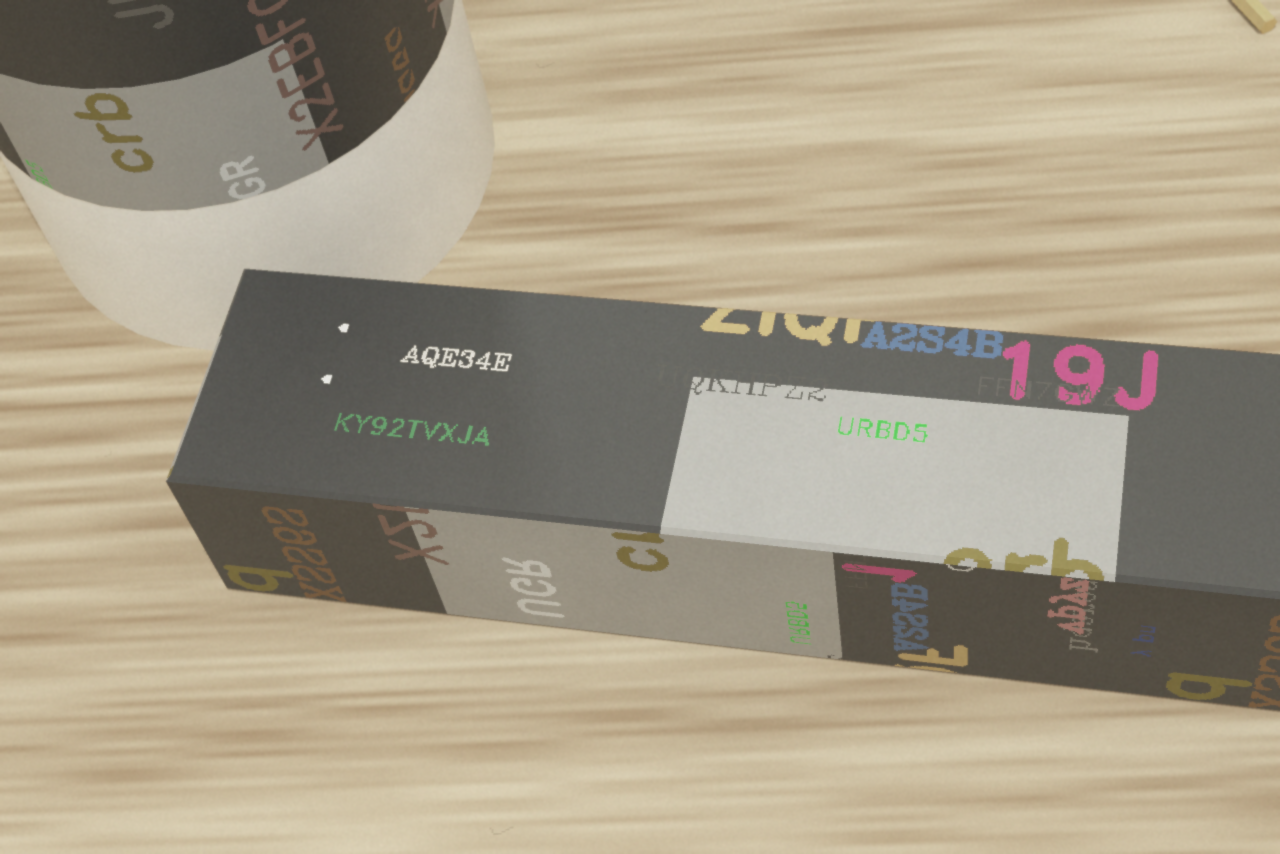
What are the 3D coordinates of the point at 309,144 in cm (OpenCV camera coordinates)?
(-5.4, -4.7, 34.9)

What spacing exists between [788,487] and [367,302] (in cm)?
7.8

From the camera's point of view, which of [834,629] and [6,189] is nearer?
[834,629]

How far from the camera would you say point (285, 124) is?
0.34m

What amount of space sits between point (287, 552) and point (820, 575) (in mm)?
88

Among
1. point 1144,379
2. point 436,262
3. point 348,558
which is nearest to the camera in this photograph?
point 1144,379

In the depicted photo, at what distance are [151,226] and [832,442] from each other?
0.406 ft

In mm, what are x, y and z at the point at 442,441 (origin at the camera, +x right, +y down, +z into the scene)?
(-30, 2, 326)

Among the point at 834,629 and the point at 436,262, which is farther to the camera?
the point at 436,262

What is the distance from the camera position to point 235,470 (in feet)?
1.08

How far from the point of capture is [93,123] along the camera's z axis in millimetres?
337

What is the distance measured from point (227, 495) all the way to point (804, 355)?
0.09 metres

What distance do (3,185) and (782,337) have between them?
175mm

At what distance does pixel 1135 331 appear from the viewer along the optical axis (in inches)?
14.36

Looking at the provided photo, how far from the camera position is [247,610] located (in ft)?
1.17

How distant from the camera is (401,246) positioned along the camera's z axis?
381 mm

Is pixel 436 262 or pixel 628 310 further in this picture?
pixel 436 262

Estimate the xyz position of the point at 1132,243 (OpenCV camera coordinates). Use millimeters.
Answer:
(87, -33, 375)

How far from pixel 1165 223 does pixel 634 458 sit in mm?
117

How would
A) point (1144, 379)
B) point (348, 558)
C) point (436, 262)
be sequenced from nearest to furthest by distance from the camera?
point (1144, 379) → point (348, 558) → point (436, 262)

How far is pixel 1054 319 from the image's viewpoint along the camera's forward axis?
0.37 meters

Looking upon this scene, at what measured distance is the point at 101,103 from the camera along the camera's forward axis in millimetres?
332

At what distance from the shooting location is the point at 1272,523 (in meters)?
0.30
